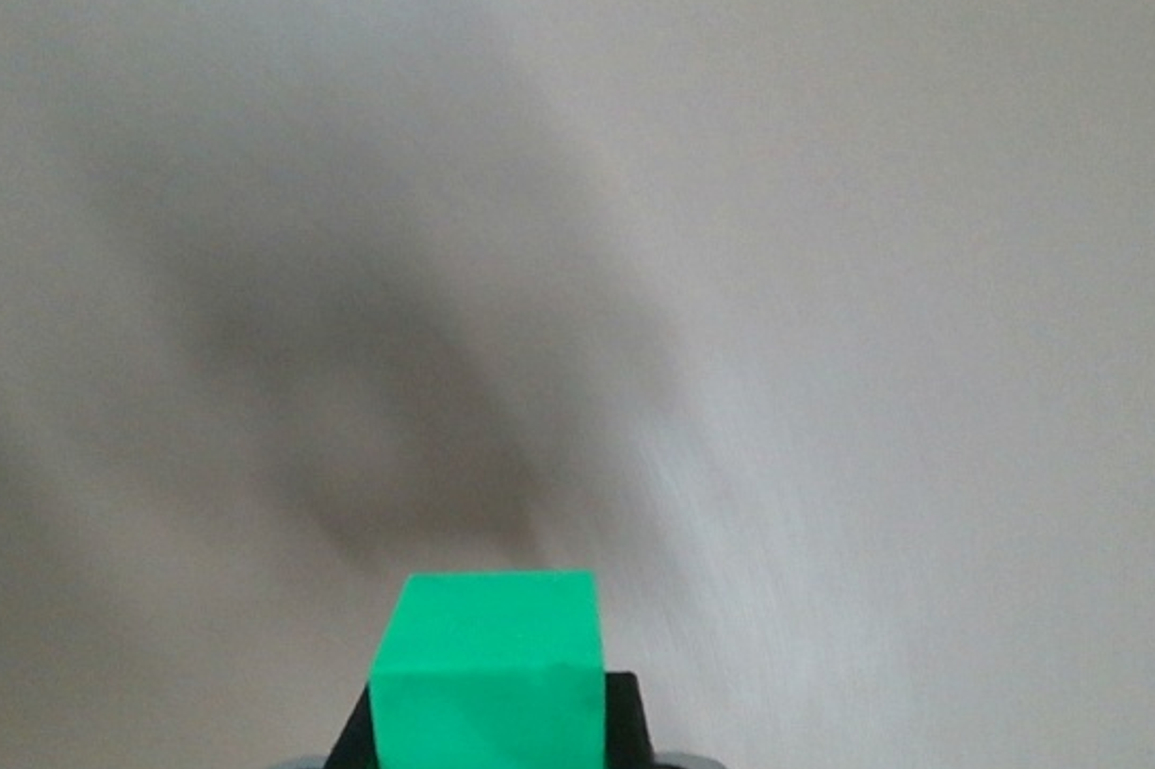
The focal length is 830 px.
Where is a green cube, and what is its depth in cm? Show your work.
Pixel: (489, 718)
Endpoints: (372, 720), (606, 714)
Size in the image = √((606 - 372)² + (720 - 714)²) = 234 px
Physical size ≈ 3.6 cm
Distance = focal length · physical size / size in the image = 830 · 3.6 / 234 = 12.8 cm
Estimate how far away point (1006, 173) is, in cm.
21.4
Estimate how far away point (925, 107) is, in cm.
21.4
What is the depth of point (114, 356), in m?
0.221
